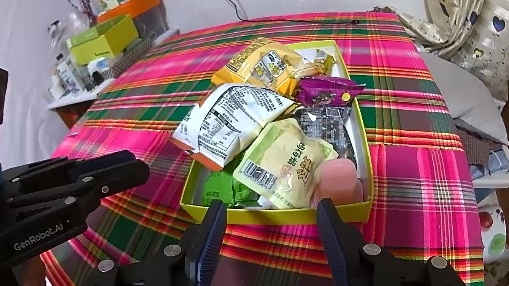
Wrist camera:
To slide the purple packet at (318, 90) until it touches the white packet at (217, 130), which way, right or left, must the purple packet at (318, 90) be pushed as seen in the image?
left
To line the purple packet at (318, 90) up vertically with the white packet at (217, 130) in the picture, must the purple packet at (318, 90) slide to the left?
yes
